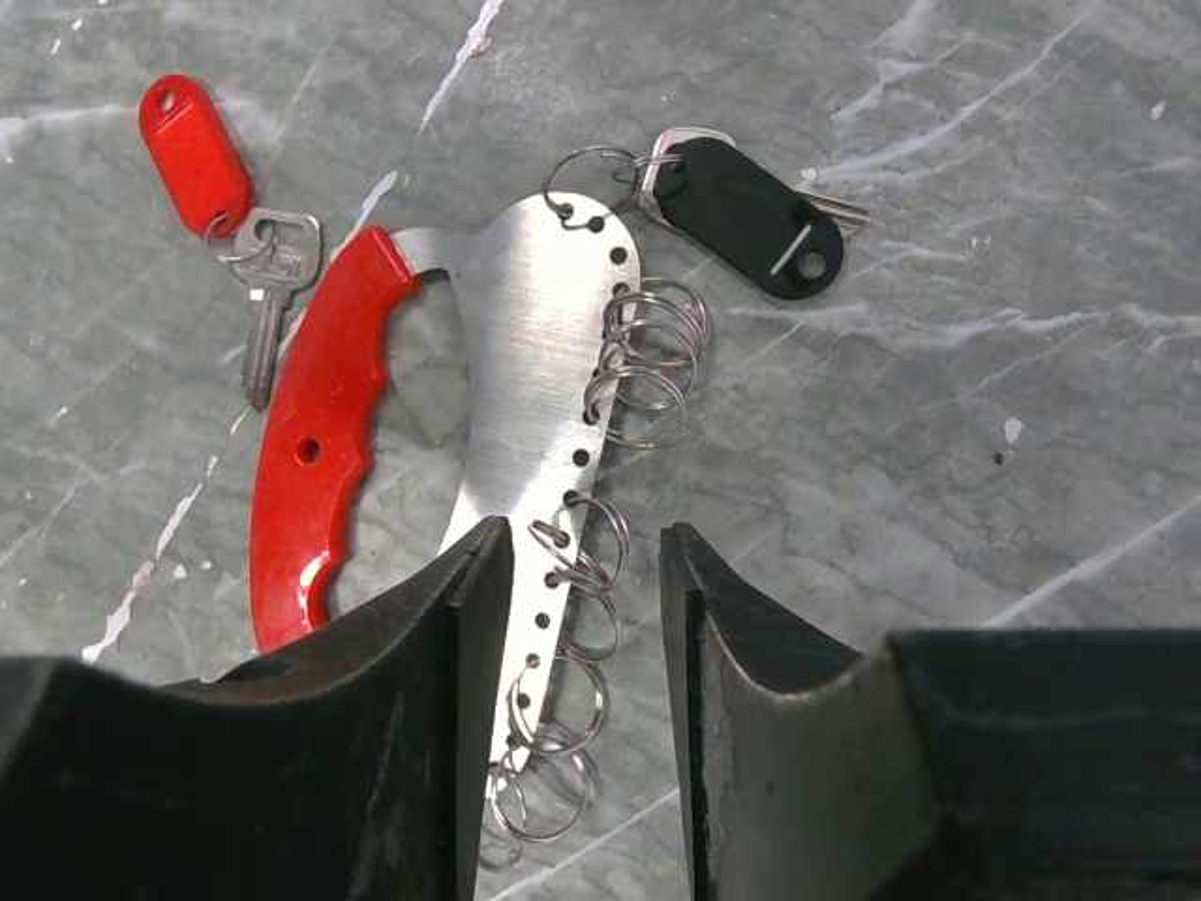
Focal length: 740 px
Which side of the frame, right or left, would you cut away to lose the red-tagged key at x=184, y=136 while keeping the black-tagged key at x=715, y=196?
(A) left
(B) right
A
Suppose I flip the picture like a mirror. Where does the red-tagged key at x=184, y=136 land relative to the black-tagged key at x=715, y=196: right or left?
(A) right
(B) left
A
